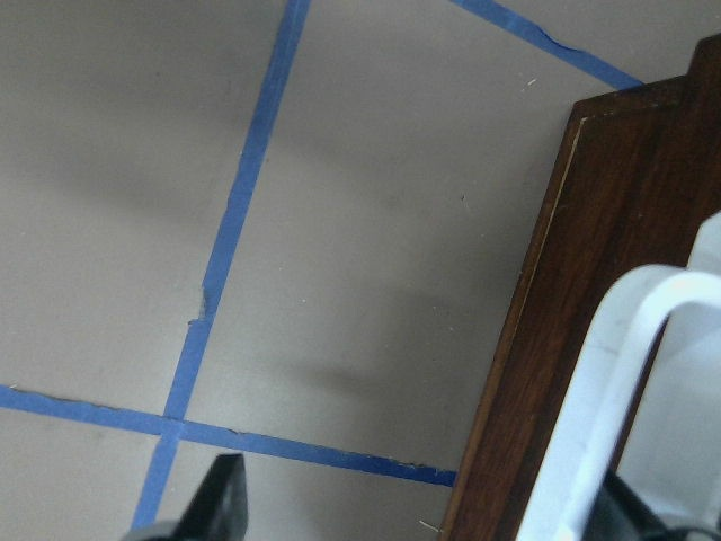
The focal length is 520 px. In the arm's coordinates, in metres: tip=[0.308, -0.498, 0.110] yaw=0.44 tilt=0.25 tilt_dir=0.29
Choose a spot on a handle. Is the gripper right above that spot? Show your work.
Handle: at (614, 372)
Going straight down, the gripper lands at: (332, 357)
Gap right in the image ≈ 0.053 m
Gap up in the image ≈ 0.033 m (measured parallel to the ground, though from here the point appears below the landing spot)
Image right, in the arm's axes = (cos(yaw), sin(yaw)) = (cos(0.44), sin(0.44)) = (0.905, 0.426)
Image up, in the arm's axes = (-sin(yaw), cos(yaw)) = (-0.426, 0.905)
Move = gap right × image right + gap up × image up = 0.053 × (0.905, 0.426) + 0.033 × (-0.426, 0.905) = (0.034, 0.052) m
Target = tip + move = (0.308, -0.498) + (0.034, 0.052) = (0.342, -0.446) m
Distance to move = √(0.034² + 0.052²) = 0.062 m
Lined up (within 0.02 m)? 0.062 ≥ 0.02, so no
